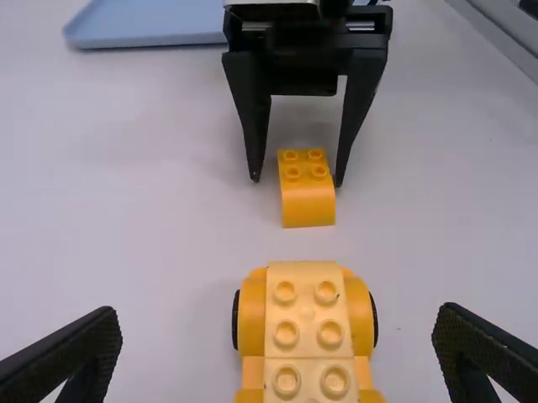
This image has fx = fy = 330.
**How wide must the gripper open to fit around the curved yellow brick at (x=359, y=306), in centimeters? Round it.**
Best guess: 1 cm.

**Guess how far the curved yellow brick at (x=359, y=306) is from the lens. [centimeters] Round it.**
Around 13 cm.

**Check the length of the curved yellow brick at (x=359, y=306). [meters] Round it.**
That's around 0.03 m.

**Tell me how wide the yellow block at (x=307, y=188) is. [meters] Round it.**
My estimate is 0.03 m.

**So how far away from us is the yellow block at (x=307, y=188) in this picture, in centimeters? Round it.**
About 19 cm.

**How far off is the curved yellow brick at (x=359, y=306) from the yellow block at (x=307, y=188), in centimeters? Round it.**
Looks like 8 cm.

